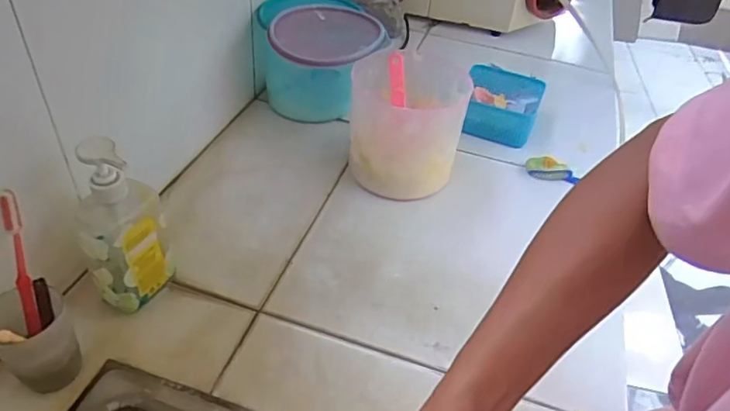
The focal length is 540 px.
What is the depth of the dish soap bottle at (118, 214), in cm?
55.2
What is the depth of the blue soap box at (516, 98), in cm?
92.2
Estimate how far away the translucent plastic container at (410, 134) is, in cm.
77.0
